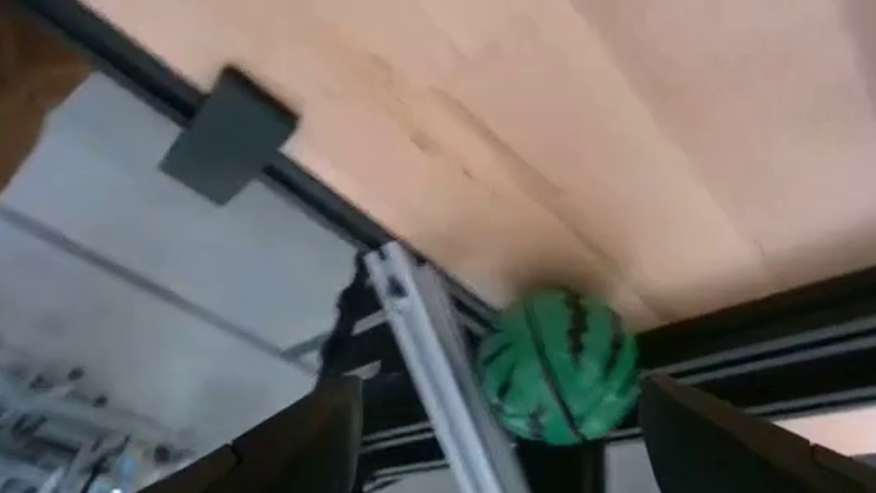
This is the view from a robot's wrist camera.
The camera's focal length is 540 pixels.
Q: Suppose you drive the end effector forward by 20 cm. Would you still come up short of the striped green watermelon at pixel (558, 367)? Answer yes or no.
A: no
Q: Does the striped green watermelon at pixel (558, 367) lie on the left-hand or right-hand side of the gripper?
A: right
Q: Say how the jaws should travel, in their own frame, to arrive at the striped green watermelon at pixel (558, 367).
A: 2.5 cm right, 3.3 cm down and 7.7 cm forward
